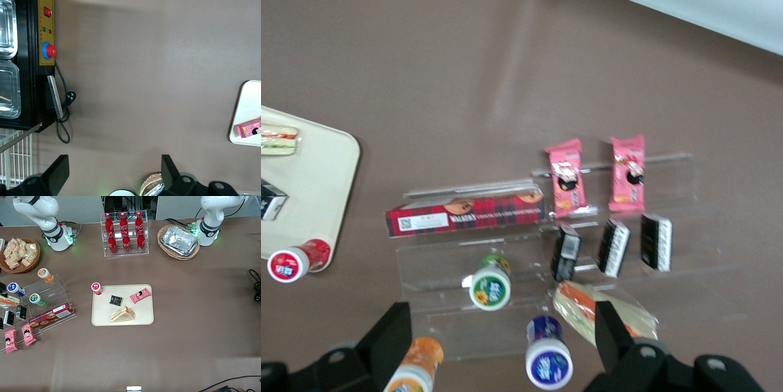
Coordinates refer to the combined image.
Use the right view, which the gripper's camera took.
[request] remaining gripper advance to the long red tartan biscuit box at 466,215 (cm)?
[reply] 31.2 cm
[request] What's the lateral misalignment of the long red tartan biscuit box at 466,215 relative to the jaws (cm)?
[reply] 8.0 cm left
